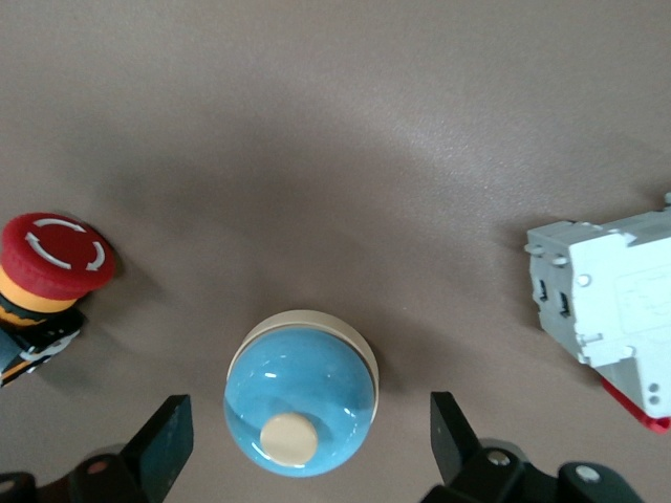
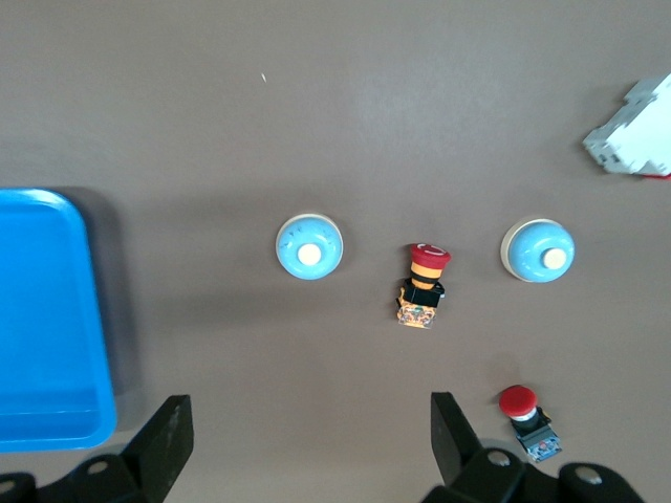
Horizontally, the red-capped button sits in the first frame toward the left.
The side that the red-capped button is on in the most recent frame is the right.
